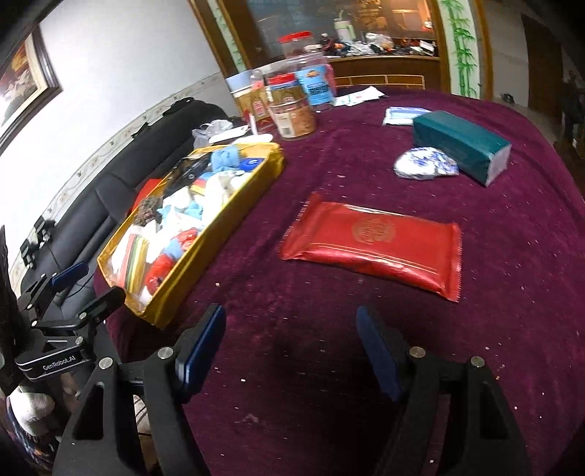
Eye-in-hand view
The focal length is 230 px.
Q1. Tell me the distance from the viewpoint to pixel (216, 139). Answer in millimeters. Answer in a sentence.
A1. Its depth is about 554mm.

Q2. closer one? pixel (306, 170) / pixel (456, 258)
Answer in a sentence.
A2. Pixel (456, 258) is closer to the camera.

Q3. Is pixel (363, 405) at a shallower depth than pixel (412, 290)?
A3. yes

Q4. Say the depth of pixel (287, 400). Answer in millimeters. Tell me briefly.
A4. 144mm or so.

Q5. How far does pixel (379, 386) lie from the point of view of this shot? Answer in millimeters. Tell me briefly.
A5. Maybe 132mm.

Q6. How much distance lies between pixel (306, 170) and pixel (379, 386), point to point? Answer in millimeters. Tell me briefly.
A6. About 299mm, straight-line.

